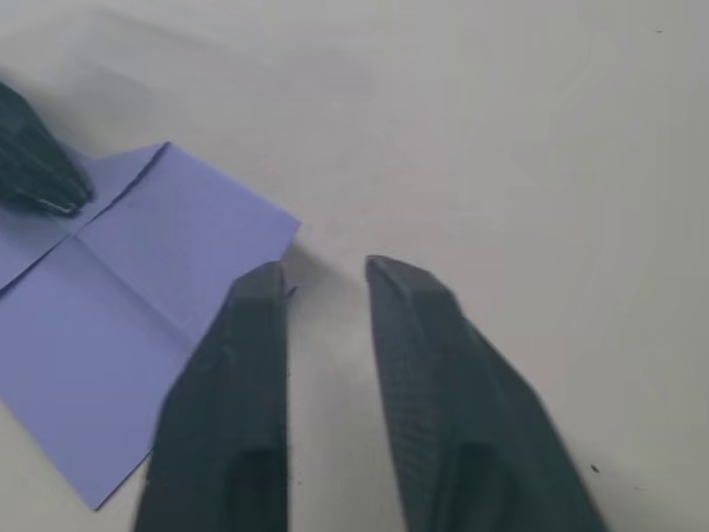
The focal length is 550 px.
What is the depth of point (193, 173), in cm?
17.3
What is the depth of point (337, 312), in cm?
14.8
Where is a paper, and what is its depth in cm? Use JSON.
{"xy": [86, 312], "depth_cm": 15.9}
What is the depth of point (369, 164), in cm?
17.8
